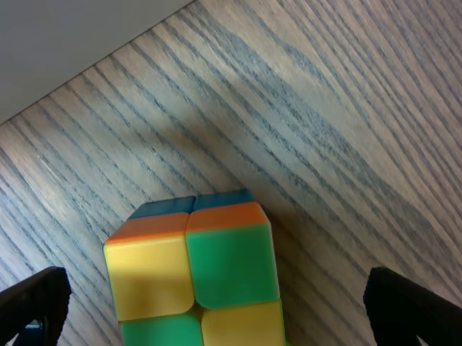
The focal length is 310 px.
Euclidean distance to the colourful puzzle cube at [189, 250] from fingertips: 1.5 cm
